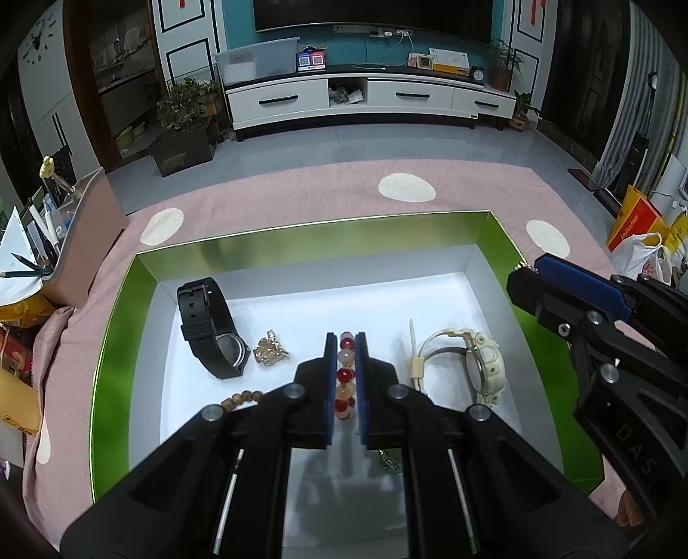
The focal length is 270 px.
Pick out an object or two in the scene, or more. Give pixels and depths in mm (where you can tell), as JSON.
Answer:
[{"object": "cream chunky watch", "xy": [481, 365], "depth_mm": 134}, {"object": "red-and-peach bead bracelet", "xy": [346, 374]}]

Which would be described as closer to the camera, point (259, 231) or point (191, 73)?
point (259, 231)

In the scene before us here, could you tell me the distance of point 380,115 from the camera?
59.21 inches

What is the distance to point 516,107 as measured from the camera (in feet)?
5.198

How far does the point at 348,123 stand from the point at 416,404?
5.796ft

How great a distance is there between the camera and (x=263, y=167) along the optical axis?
122.9cm

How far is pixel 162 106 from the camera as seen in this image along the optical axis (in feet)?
3.719

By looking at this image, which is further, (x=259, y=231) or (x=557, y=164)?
(x=557, y=164)

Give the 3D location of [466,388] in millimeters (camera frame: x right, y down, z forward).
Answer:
(88, 83, 163)

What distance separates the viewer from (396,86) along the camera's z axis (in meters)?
1.318

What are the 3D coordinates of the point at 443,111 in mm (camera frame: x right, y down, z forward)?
(683, -1104, 1477)

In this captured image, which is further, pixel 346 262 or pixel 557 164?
pixel 557 164

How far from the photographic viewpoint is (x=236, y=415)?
0.238 ft

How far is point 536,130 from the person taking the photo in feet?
6.131

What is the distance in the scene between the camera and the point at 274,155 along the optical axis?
130.9 centimetres

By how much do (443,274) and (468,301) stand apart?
0.110 feet

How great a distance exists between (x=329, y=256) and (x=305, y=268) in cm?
2.2

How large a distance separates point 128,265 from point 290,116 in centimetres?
148.3
